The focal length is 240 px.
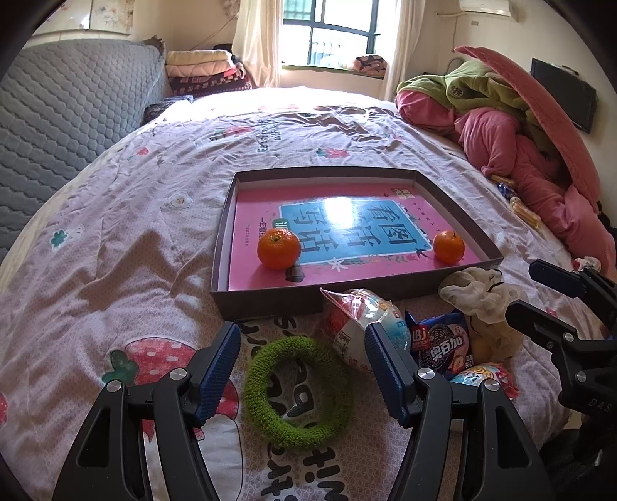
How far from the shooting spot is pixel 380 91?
2340 mm

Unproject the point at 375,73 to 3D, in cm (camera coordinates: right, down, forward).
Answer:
(87.2, -235.9, 213.0)

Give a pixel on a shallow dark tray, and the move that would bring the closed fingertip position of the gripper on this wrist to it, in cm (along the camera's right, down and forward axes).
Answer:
[266, 301], offset (-2.9, -0.7, 4.7)

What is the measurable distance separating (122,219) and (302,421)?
33.5 centimetres

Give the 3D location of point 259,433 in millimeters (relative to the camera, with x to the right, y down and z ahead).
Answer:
(-30, 111, 126)

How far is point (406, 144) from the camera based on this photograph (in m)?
0.554

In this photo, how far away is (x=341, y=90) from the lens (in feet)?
7.533

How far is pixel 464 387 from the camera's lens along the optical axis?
6.6 cm

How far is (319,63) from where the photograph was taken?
2.478 meters

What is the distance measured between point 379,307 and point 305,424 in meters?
0.091

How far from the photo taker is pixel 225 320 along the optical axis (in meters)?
0.189

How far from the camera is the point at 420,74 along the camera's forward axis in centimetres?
208.4

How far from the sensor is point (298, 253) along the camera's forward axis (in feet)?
0.712

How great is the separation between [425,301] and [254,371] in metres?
0.163

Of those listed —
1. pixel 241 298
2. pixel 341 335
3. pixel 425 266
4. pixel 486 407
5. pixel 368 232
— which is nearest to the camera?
pixel 486 407

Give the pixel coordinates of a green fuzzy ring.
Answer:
(299, 393)

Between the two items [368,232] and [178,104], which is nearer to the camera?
[368,232]

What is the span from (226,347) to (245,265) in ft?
0.451

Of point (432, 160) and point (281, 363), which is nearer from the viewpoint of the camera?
point (281, 363)
